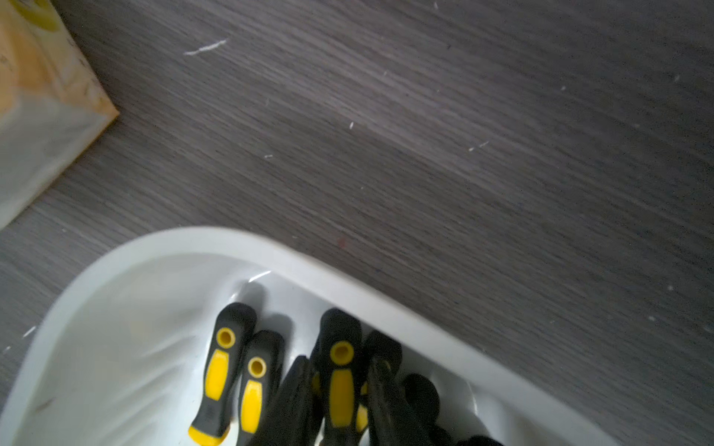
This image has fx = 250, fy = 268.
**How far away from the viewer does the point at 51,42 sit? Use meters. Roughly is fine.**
About 0.11 meters

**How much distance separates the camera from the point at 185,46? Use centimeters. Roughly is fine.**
About 12 centimeters

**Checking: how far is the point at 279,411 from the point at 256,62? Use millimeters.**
About 134 millimeters

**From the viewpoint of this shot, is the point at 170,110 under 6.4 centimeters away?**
No

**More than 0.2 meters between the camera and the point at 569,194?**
No

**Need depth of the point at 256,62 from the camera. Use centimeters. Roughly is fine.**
About 12 centimeters

